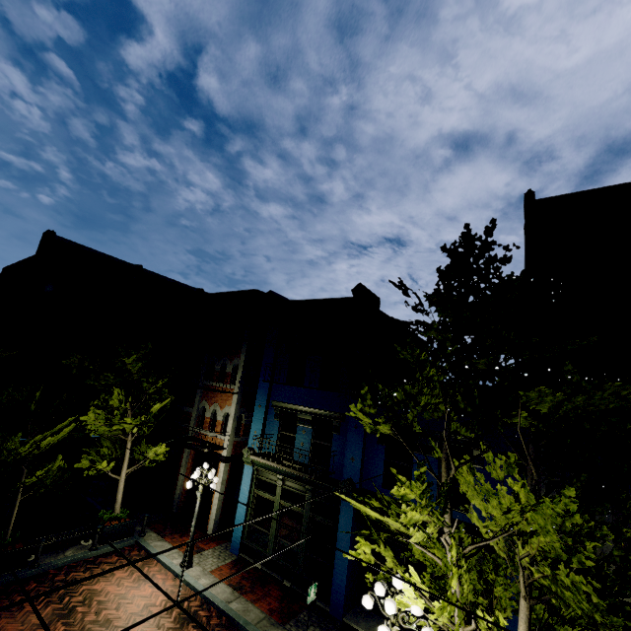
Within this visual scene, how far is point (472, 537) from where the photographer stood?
29.0 ft

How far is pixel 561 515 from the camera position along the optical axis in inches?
201

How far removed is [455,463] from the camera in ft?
23.4

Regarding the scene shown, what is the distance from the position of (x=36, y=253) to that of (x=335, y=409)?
61.4 feet

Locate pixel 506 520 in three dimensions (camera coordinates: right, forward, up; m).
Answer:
(3.51, 5.80, -3.76)

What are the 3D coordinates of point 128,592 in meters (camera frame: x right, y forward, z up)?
(-6.19, 10.45, -9.16)

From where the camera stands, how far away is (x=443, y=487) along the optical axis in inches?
215

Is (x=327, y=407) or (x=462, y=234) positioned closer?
(x=462, y=234)

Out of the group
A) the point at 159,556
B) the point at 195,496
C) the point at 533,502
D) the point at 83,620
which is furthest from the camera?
the point at 195,496

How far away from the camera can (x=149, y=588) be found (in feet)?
35.3

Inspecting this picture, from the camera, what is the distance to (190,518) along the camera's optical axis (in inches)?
629

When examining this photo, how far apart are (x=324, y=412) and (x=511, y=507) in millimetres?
8262

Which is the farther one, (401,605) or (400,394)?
(400,394)

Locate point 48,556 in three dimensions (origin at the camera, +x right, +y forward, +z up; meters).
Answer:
(-9.67, 11.44, -8.74)

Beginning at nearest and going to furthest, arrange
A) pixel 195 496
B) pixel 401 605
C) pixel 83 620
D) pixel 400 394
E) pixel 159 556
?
pixel 401 605
pixel 400 394
pixel 83 620
pixel 159 556
pixel 195 496

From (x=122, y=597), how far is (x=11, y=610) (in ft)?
9.27

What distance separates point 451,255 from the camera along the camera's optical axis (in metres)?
7.17

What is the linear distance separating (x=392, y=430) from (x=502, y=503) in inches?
97.8

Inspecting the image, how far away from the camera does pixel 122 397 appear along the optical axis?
1253 cm

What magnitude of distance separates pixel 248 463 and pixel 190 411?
19.1 ft

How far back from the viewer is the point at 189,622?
9.55m

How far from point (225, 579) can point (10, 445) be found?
1117 centimetres

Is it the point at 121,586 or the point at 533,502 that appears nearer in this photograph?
the point at 533,502
